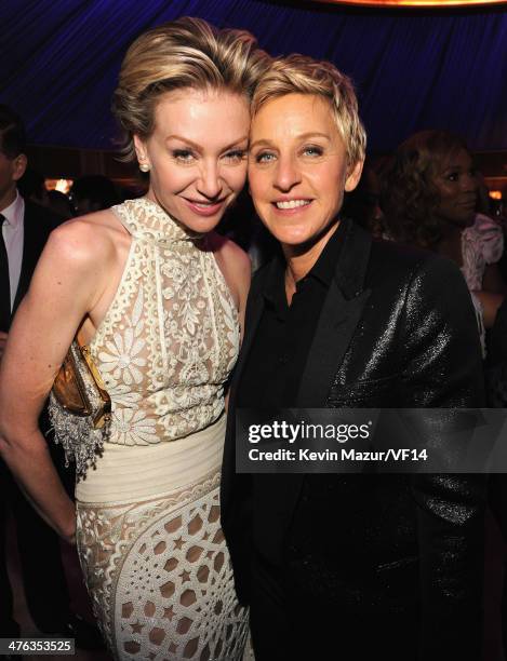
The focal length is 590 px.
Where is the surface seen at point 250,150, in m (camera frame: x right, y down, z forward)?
(-0.01, -0.42, 1.38)

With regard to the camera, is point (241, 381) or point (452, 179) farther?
point (452, 179)

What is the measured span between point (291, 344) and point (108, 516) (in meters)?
0.60

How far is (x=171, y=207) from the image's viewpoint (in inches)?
54.7

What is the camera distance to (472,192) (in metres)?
2.38

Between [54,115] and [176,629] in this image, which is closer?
[176,629]

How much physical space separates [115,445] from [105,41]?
708 centimetres

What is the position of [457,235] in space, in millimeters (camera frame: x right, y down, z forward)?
(864, -400, 2484)

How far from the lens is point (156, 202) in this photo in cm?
145

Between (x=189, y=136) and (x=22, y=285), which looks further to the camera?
(x=22, y=285)

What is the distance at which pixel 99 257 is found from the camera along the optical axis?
1.28 metres

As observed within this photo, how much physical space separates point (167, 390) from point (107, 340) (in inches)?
7.4

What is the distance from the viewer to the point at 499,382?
1.43 metres

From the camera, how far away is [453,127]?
977 cm

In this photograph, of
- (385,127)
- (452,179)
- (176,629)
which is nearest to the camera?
(176,629)

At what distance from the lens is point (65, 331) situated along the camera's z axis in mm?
1277

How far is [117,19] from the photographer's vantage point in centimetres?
694

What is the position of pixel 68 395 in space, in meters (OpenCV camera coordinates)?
(-0.43, 0.15, 1.37)

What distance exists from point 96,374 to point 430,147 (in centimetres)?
168

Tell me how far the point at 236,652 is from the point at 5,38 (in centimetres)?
718

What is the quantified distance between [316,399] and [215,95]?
696 millimetres

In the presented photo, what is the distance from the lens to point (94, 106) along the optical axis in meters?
7.70

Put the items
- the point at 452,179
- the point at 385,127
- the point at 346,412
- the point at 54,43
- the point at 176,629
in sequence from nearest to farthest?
1. the point at 346,412
2. the point at 176,629
3. the point at 452,179
4. the point at 54,43
5. the point at 385,127
